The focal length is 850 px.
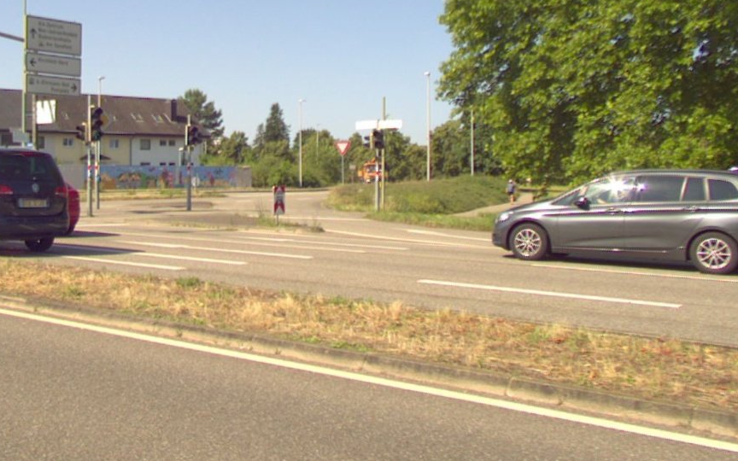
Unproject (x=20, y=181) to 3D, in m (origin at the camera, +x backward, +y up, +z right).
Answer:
(-12.43, 0.69, -5.35)

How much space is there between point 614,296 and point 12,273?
696 centimetres

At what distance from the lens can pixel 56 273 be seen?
381 inches

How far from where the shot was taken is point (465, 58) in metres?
35.7

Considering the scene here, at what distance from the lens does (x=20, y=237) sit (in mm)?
12347

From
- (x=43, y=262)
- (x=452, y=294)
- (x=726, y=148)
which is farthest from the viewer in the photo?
(x=726, y=148)

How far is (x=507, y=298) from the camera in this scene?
991cm

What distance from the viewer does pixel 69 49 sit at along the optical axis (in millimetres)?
29077

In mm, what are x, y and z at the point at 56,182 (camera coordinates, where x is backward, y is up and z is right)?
(-12964, 715, -4944)

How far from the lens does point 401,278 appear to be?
11775 mm

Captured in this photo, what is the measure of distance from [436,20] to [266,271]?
21186 millimetres

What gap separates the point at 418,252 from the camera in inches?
665

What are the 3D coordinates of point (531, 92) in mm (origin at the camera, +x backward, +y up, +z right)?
(-31607, 4782, 5553)

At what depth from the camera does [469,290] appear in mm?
10488

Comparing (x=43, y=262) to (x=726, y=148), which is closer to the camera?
(x=43, y=262)

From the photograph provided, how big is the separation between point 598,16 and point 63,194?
21.9 m

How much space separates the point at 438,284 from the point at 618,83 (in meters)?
21.3

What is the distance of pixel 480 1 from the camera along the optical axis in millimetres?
30095

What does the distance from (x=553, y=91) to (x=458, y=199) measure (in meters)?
23.7

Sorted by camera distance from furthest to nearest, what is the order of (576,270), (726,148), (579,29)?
1. (579,29)
2. (726,148)
3. (576,270)

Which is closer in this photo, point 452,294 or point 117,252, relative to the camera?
point 452,294

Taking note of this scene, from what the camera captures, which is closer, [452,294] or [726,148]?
[452,294]

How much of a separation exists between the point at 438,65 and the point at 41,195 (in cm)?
2651
